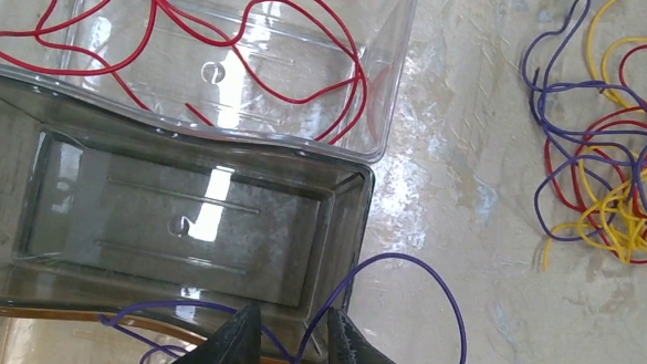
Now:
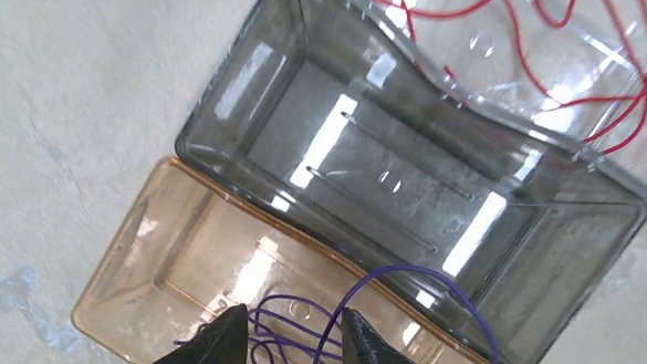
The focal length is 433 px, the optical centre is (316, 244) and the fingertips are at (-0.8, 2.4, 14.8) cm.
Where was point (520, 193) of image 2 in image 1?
[303, 191]
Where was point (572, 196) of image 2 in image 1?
[339, 178]
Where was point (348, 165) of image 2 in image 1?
[133, 224]
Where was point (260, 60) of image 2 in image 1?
out of view
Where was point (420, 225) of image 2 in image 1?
[225, 253]
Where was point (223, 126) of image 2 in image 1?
out of view
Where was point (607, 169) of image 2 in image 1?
[321, 151]
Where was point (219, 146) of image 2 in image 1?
out of view
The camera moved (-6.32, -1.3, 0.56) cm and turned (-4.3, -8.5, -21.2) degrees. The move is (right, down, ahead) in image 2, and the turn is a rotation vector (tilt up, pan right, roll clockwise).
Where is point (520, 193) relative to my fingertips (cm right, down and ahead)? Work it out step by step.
Match in image 1: (303, 191)
Lens distortion: small
Without the rotation = (303, 191) rotated by (4.3, 8.5, 21.2) degrees = (393, 168)
Shift in x = 393 - 520 = -127 px
Pixels from centre = 393 - 316 = 77 px
Depth = (focal length × move right - pixels from centre × move ahead) / shift = (433 × (-6.32) - 77 × 0.56) / (-127) = (-2736.56 - 43.12) / (-127) = -2779.68 / (-127) = 21.9 cm
Right of the camera = (x - centre x) × depth / focal length = (520 - 316) × 21.9 / 433 = 10.3 cm
Down from the camera = (y - centre y) × depth / focal length = (193 - 244) × 21.9 / 433 = -2.6 cm
From the fingertips = (right, down, depth) - fingertips = (10.3, -2.6, 21.9) - (-0.8, 2.4, 14.8) = (11.1, -5.0, 7.1) cm
If I closed now, would that point be between the fingertips? no
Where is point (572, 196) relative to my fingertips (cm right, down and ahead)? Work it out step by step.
Match in image 1: (339, 178)
Lens distortion: small
Without the rotation = (339, 178) rotated by (4.3, 8.5, 21.2) degrees = (433, 168)
Shift in x = 433 - 572 = -139 px
Pixels from centre = 433 - 316 = 117 px
Depth = (focal length × move right - pixels from centre × move ahead) / shift = (433 × (-6.32) - 117 × 0.56) / (-139) = (-2736.56 - 65.52) / (-139) = -2802.08 / (-139) = 20.2 cm
Right of the camera ≈ 12.1 cm
Down from the camera ≈ -2.3 cm
From the fingertips = (right, down, depth) - fingertips = (12.1, -2.3, 20.2) - (-0.8, 2.4, 14.8) = (12.9, -4.7, 5.4) cm
If I closed now, would that point be between the fingertips? no
